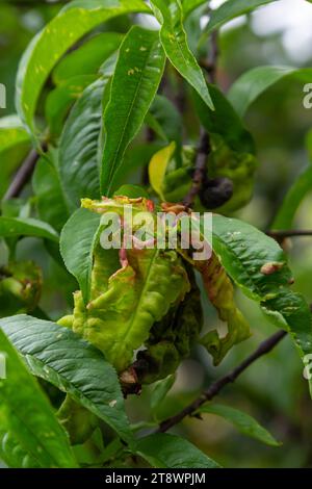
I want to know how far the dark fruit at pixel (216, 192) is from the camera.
approx. 62.7 centimeters

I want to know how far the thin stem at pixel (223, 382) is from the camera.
approx. 65.2 centimeters

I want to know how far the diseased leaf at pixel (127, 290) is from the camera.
approx. 52.2 centimeters

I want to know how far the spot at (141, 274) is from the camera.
approx. 52.6 centimeters

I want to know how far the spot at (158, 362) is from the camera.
approx. 53.6 centimeters

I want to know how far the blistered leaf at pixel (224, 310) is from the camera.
approx. 54.7 centimeters

